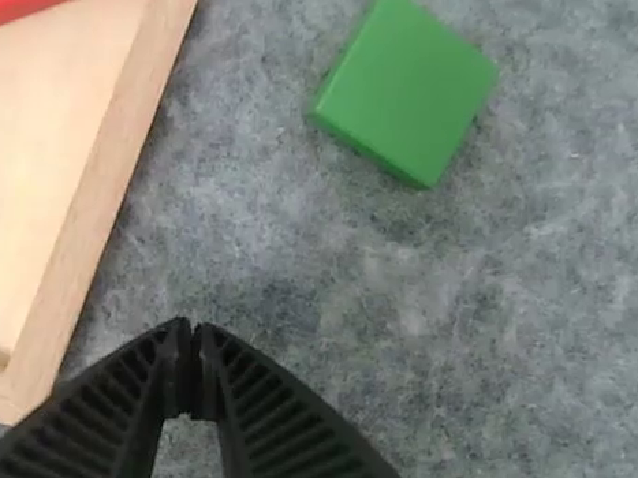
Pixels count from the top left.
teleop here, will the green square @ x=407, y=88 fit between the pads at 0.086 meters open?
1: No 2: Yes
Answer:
2
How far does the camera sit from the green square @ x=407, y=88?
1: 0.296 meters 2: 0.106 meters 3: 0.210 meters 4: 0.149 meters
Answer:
4
